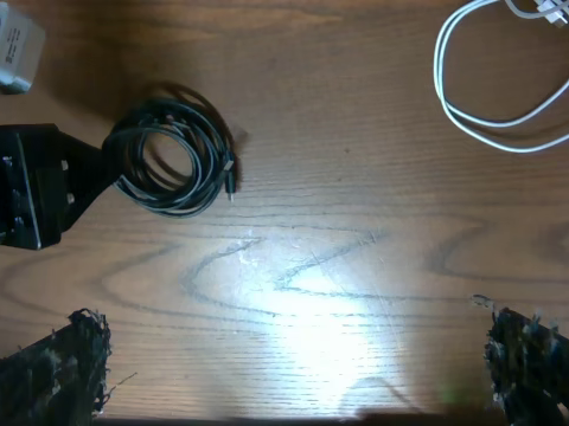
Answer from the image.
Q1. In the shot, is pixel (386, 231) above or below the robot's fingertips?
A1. above

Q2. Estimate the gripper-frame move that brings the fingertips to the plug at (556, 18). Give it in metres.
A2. 0.201 to the right, 0.085 up and 0.252 forward

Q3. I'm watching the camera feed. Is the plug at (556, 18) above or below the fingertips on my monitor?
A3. above

